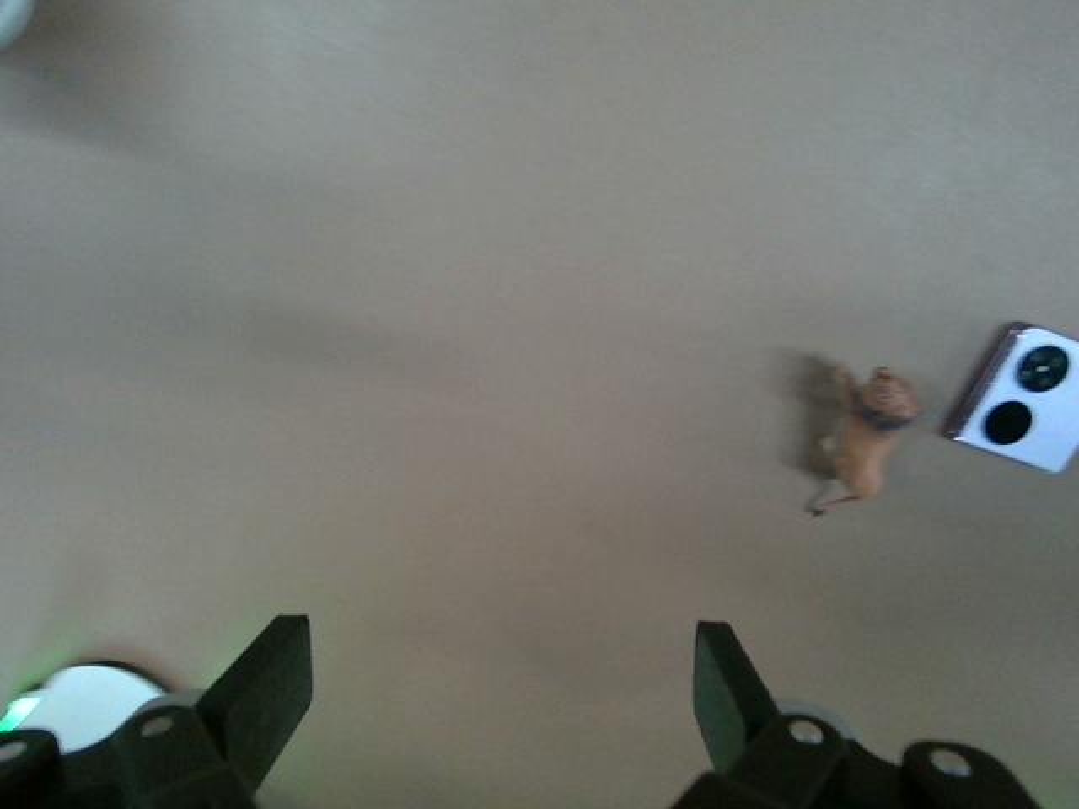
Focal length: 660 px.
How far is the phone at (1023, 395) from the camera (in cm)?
42.0
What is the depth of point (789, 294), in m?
0.421
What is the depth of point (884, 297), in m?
0.415
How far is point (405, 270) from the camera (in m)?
0.445
